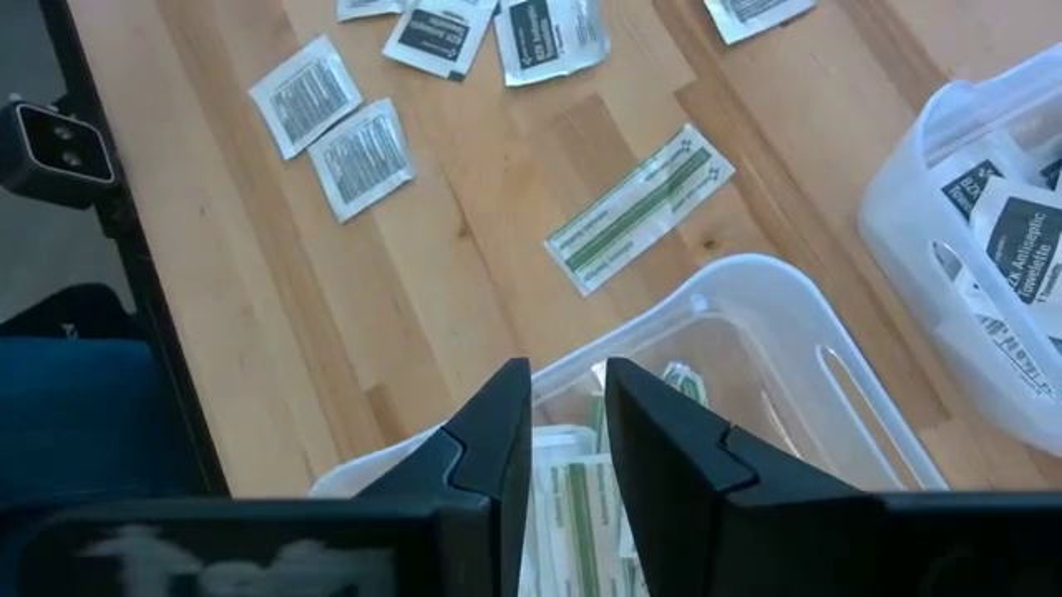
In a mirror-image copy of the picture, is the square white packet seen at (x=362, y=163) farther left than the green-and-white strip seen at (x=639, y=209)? no
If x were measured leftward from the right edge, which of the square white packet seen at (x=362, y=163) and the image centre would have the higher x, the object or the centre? the object
